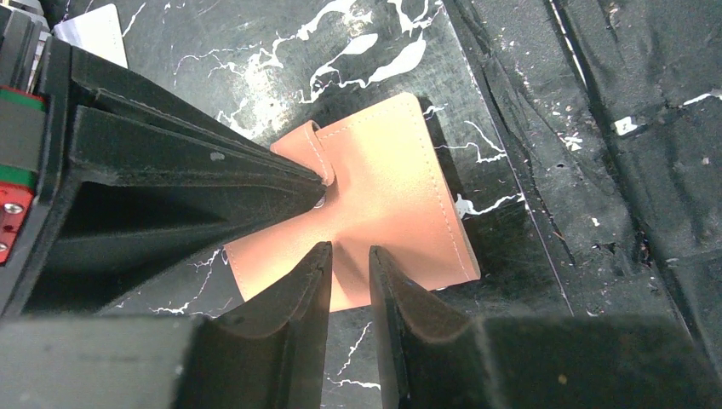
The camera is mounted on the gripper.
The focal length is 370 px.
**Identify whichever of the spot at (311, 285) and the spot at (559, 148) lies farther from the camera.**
The spot at (559, 148).

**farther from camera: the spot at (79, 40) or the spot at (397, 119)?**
The spot at (79, 40).

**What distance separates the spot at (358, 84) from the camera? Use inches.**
6.1 in.

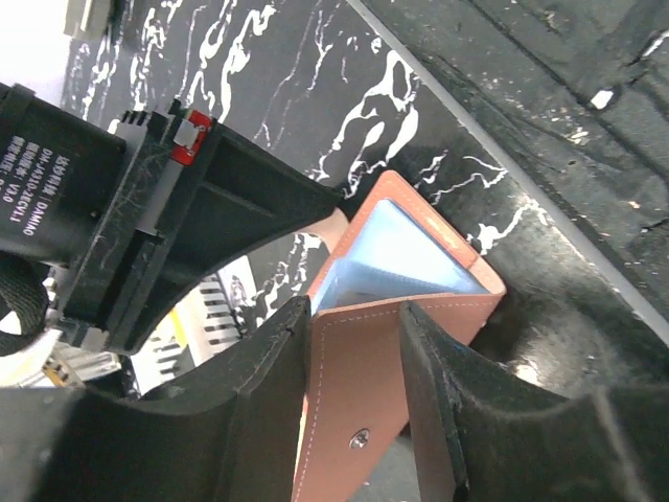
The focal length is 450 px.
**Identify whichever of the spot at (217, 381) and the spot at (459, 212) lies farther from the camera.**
The spot at (459, 212).

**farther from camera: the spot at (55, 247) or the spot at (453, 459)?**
The spot at (55, 247).

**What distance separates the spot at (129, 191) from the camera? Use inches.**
6.3 in.

